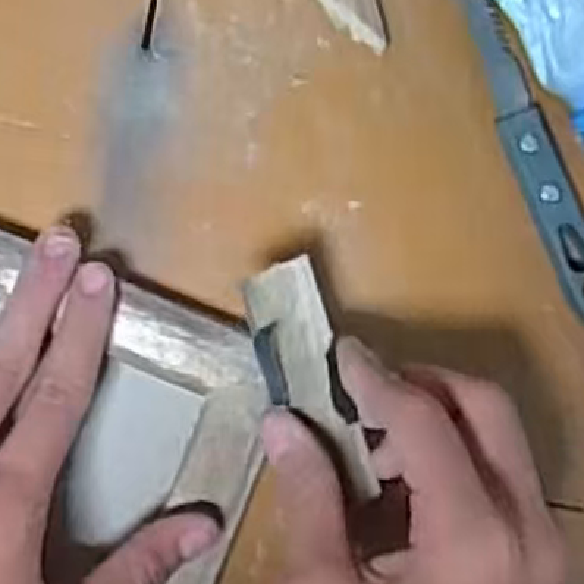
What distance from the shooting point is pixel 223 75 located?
1.322 ft

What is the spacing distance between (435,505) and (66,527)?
0.455 feet

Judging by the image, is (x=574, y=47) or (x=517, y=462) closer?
(x=517, y=462)

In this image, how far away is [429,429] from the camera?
343 mm

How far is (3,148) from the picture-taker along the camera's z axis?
38.7 cm

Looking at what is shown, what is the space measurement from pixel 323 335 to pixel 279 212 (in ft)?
0.179

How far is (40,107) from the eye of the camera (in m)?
0.392

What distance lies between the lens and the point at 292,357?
14.79 inches

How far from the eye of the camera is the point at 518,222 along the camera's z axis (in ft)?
1.379

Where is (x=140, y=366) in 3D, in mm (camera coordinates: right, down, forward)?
(-54, 26, 388)

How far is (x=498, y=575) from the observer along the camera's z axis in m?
0.321

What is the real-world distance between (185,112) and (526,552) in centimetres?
19.1

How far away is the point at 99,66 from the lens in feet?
1.302

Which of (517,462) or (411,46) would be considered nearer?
(517,462)

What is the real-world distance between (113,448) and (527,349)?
6.22 inches

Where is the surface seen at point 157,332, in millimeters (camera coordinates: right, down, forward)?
(-48, 14, 391)

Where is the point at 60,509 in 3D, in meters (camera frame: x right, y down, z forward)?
(-0.083, 0.078, 0.393)

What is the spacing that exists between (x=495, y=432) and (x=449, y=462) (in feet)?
0.090

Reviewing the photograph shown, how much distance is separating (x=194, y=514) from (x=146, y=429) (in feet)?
0.112

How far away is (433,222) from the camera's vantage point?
416 millimetres
